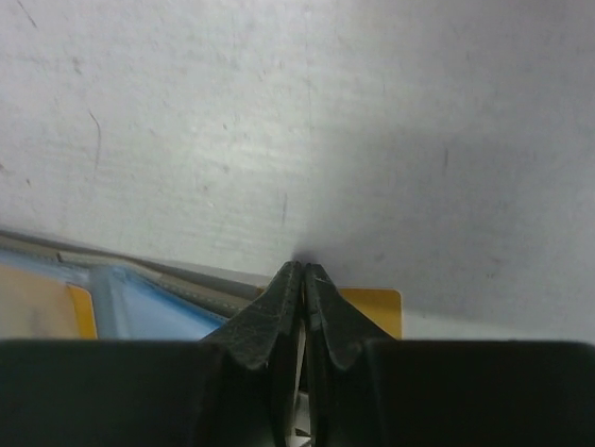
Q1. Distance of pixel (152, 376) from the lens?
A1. Close to 3.2 cm.

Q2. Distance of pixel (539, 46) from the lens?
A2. Close to 10.2 cm.

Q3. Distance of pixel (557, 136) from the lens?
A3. Close to 11.1 cm.

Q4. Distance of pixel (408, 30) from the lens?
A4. Close to 10.7 cm.

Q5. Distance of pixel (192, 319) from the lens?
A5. Close to 16.5 cm.

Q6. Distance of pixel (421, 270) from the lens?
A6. Close to 14.0 cm.

